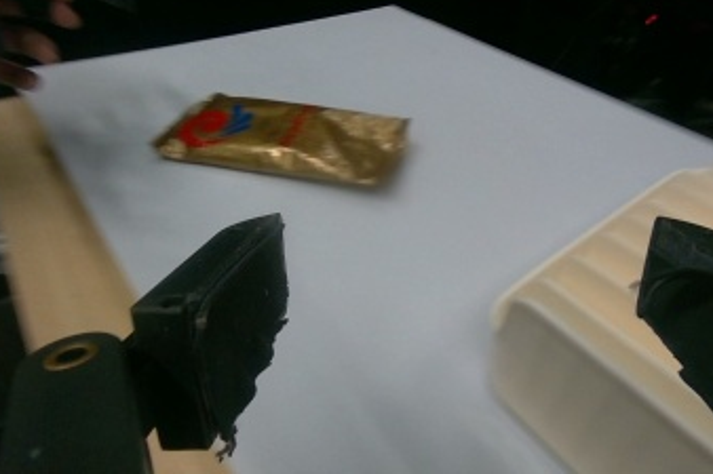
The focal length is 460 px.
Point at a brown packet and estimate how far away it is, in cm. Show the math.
Location: (235, 131)
Opposite edges: (176, 124), (402, 153)
Apparent size = sqrt((402 - 176)^2 + (153 - 124)^2) = 228 px
True size: about 19.5 cm
Depth = focal length * true size / apparent size = 460 * 19.5 / 228 = 39.3 cm
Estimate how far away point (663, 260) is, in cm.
8.5
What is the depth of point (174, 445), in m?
0.069
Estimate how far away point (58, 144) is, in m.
0.385
